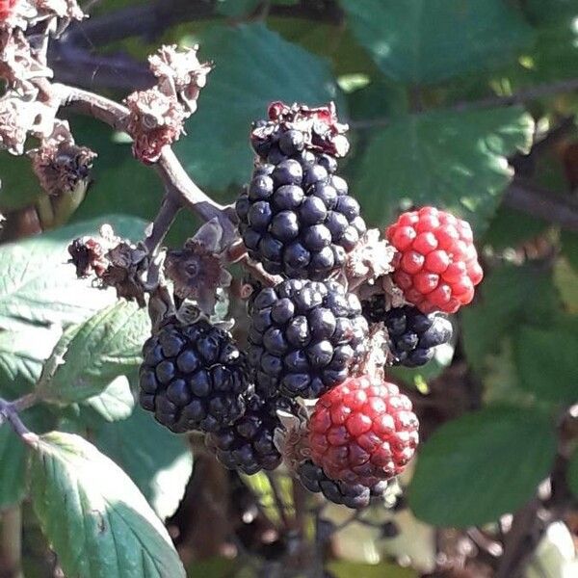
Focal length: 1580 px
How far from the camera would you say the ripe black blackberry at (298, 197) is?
20.7 centimeters
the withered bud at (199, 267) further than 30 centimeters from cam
no
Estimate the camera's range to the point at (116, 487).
23.1 centimeters
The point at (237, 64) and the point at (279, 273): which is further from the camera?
the point at (237, 64)
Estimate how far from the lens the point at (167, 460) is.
29.9 centimeters
